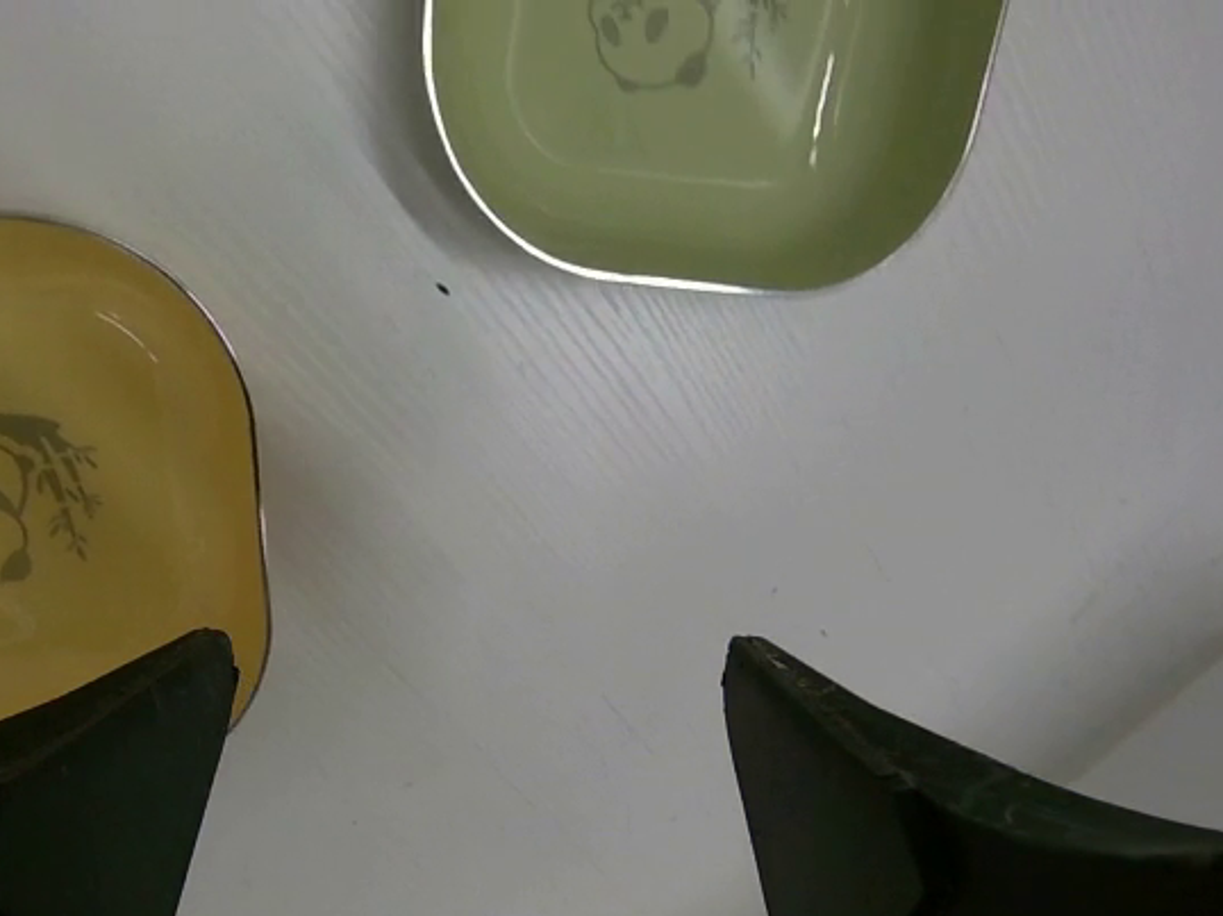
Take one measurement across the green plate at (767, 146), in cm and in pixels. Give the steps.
True size ≈ 13.4 cm
Opposite edges: (448, 145), (967, 145)
Apparent size = 967 - 448 = 519 px
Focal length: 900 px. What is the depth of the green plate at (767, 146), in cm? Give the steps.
Depth = focal length × true size / apparent size = 900 × 13.4 / 519 = 23.2 cm
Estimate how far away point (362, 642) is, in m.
0.274
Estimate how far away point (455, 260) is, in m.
0.242
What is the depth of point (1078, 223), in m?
0.281
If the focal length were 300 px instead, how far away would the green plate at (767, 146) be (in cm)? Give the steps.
Depth = focal length × true size / apparent size = 300 × 13.4 / 519 = 7.7 cm
